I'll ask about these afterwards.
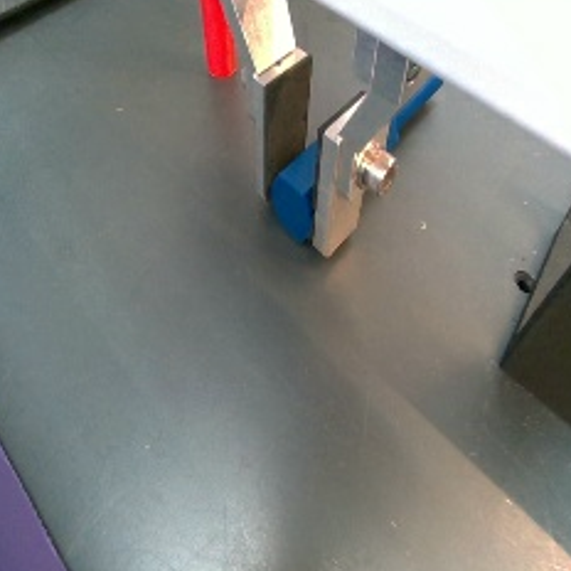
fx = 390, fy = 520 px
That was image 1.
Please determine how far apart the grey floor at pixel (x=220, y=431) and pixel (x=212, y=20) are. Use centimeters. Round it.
14 centimetres
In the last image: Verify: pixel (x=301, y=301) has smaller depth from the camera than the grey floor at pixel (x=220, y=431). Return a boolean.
false
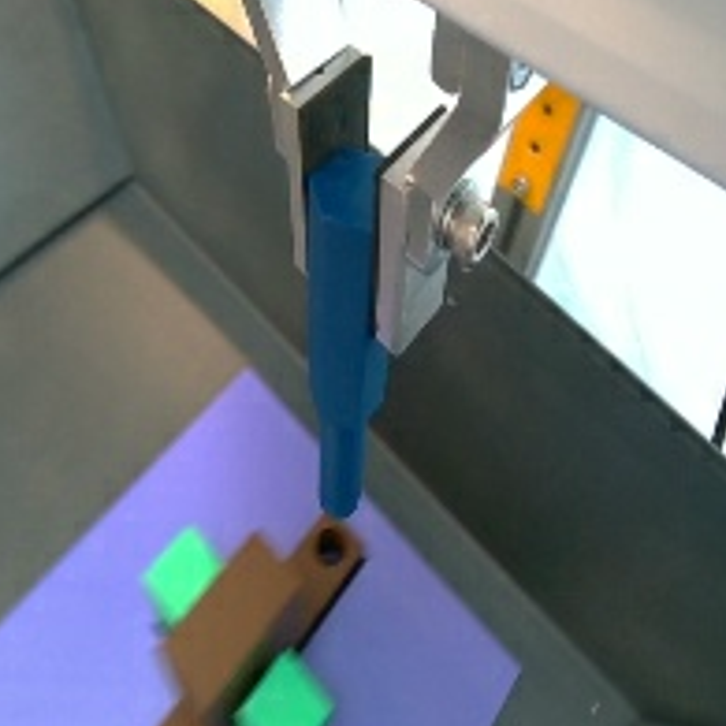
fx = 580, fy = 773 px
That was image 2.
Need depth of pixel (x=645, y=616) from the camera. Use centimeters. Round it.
36 centimetres
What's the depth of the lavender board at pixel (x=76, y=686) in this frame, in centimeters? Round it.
30 centimetres
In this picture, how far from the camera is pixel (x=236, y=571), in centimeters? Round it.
26 centimetres
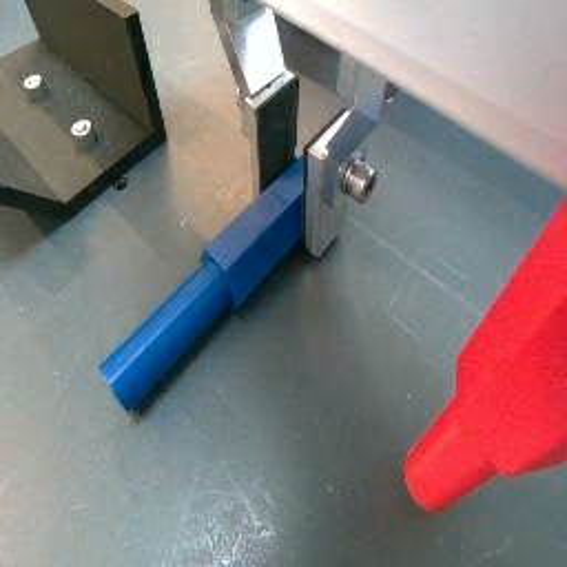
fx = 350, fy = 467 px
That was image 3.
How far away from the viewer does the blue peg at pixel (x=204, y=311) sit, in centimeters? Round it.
13 centimetres
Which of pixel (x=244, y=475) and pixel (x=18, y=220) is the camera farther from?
pixel (x=18, y=220)
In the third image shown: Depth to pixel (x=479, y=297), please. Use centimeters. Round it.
14 centimetres
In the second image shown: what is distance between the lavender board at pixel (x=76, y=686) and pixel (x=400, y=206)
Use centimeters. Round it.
29 centimetres
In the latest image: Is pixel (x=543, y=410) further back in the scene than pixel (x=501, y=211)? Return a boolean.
false
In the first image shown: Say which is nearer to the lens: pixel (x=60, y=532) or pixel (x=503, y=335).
pixel (x=60, y=532)
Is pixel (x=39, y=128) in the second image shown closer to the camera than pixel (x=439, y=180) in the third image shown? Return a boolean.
false
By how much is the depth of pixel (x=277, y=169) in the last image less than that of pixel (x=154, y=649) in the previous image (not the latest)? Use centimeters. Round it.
16 centimetres
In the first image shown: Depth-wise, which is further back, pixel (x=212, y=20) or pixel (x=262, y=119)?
pixel (x=212, y=20)
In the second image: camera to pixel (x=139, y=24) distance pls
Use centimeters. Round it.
47 centimetres
